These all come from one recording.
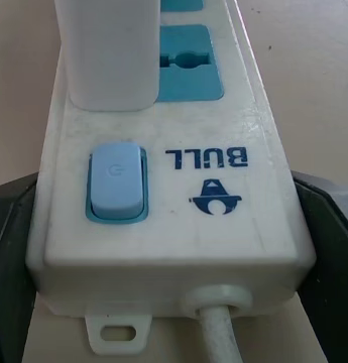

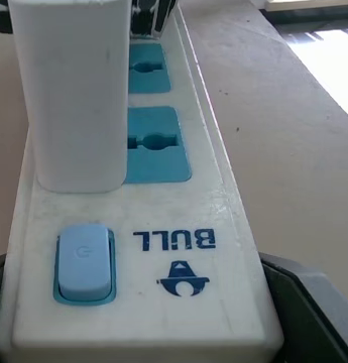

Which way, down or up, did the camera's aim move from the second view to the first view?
down
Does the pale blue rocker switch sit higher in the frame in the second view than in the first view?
no
